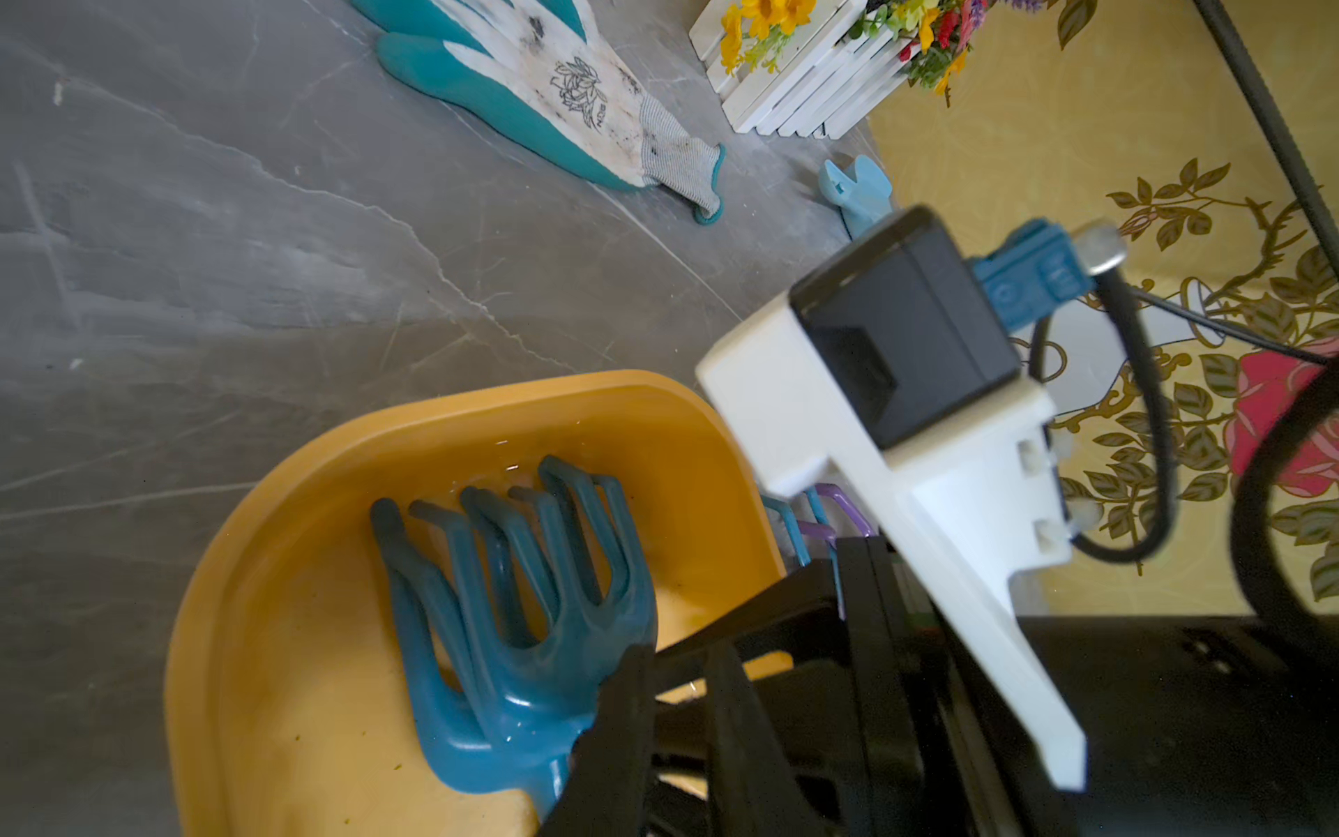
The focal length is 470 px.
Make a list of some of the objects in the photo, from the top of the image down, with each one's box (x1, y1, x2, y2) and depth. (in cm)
1. white wooden planter: [690, 0, 911, 139], 40.1 cm
2. white teal work glove: [353, 0, 725, 223], 25.6 cm
3. artificial flower: [721, 6, 742, 73], 31.8 cm
4. yellow plastic basin: [165, 372, 783, 837], 13.6 cm

